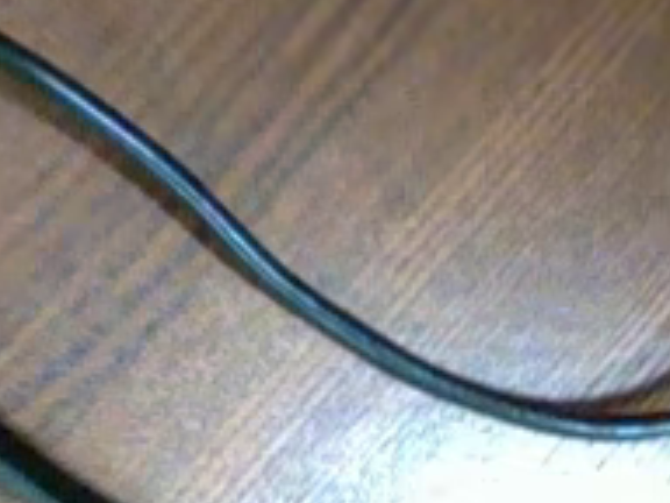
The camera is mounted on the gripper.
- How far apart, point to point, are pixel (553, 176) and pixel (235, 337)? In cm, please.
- Best guess: 7.4 centimetres.
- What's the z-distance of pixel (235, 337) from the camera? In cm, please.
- I'd say 22.5 centimetres.
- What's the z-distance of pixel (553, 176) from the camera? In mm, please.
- It's roughly 251 millimetres from the lens.
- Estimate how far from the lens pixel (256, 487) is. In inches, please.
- It's 8.9 inches away.
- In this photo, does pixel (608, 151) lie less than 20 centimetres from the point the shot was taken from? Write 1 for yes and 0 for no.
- 0
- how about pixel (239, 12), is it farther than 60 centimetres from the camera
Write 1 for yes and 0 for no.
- 0
